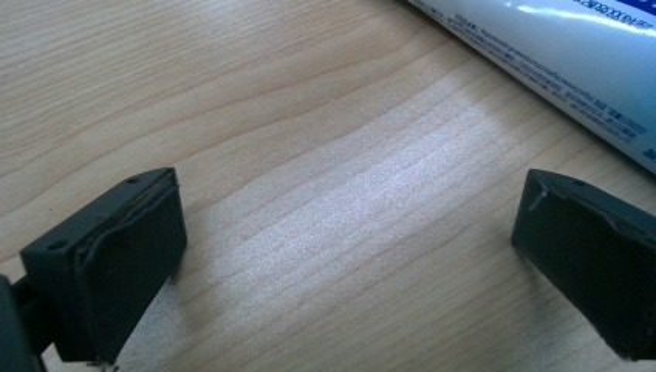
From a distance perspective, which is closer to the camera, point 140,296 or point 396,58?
point 140,296

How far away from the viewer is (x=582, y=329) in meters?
0.09

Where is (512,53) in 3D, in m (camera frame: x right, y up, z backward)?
(0.062, 0.045, -0.112)

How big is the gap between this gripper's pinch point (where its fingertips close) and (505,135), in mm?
54

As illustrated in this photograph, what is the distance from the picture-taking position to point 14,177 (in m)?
0.10

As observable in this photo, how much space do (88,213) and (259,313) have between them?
0.05 m

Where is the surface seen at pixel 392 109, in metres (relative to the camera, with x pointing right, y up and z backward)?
(0.022, 0.027, -0.117)

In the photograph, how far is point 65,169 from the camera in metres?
0.11

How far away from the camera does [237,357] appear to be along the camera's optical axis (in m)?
0.09

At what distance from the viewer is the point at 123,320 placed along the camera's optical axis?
0.06 meters

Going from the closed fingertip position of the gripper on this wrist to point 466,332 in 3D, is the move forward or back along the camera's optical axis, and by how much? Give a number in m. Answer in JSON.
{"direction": "back", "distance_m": 0.020}

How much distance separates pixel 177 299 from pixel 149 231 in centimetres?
3.1

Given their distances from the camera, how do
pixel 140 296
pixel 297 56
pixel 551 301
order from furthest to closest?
1. pixel 297 56
2. pixel 551 301
3. pixel 140 296

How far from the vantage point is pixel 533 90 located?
121mm

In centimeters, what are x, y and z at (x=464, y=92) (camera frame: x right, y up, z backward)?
(4.9, 3.4, -12.0)

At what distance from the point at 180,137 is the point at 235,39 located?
0.147 feet

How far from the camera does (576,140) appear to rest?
11.5 cm

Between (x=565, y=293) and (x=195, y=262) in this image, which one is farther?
(x=195, y=262)

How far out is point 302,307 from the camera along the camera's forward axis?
9.2 cm

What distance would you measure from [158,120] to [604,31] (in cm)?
13.9

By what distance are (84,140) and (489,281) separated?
0.13 m

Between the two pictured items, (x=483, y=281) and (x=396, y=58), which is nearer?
(x=483, y=281)

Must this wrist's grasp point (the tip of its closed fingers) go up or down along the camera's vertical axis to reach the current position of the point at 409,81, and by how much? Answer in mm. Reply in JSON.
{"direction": "up", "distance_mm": 40}

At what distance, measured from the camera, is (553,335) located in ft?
0.30

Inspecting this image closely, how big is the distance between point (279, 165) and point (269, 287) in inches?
1.49

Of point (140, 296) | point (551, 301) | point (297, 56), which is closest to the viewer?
point (140, 296)

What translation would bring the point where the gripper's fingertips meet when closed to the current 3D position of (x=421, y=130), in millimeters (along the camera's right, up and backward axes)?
(22, 21, -2)
